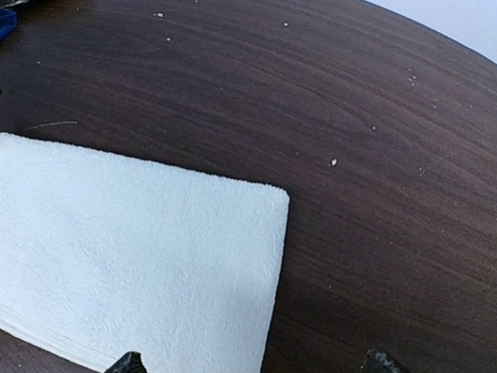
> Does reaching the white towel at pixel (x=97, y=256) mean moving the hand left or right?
It's left for the white towel at pixel (x=97, y=256).
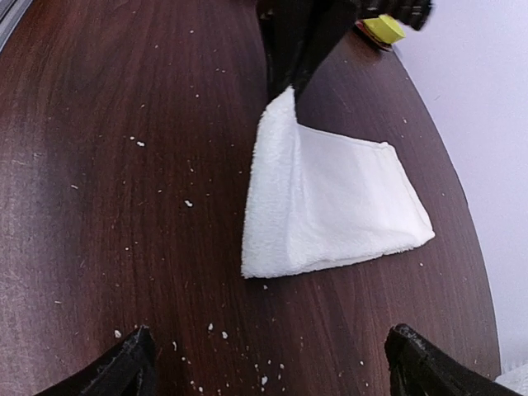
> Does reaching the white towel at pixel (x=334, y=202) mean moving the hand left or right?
It's right for the white towel at pixel (x=334, y=202).
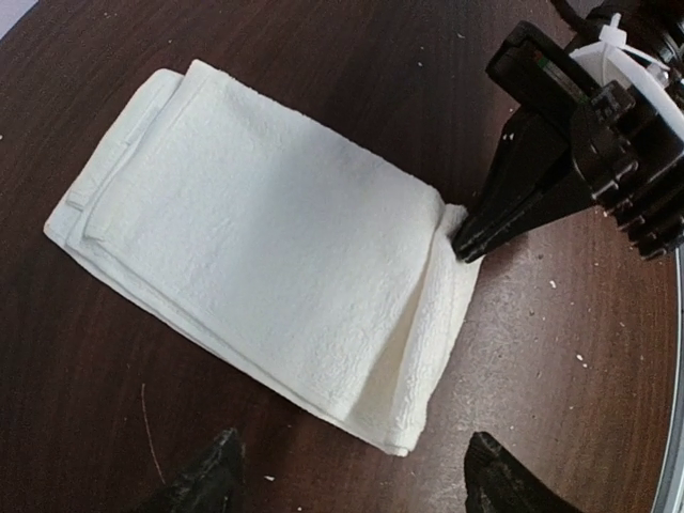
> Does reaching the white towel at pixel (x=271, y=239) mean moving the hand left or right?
It's left for the white towel at pixel (x=271, y=239).
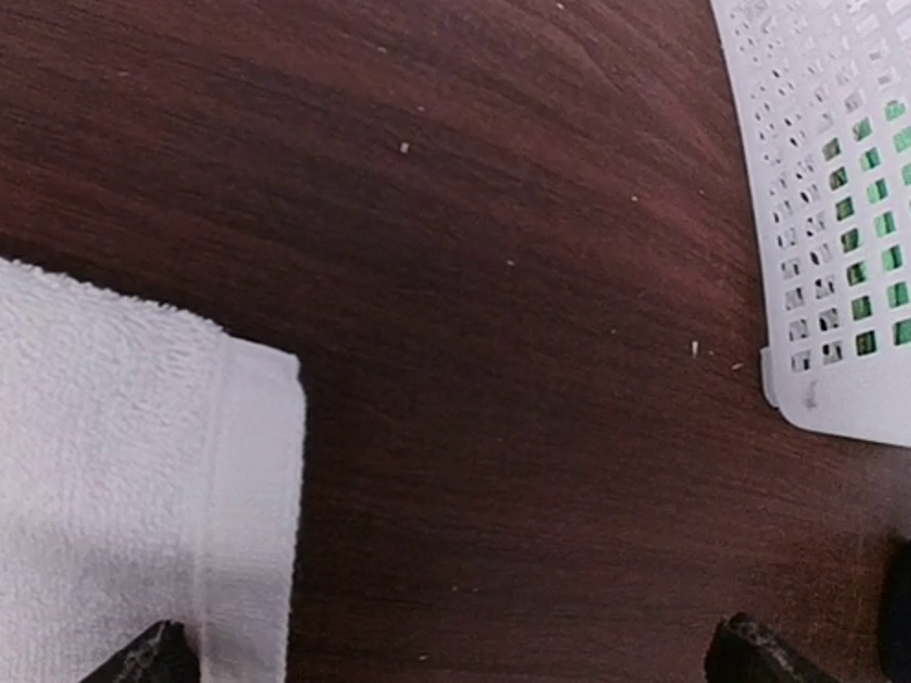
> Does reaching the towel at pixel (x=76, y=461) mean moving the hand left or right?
It's left for the towel at pixel (x=76, y=461).
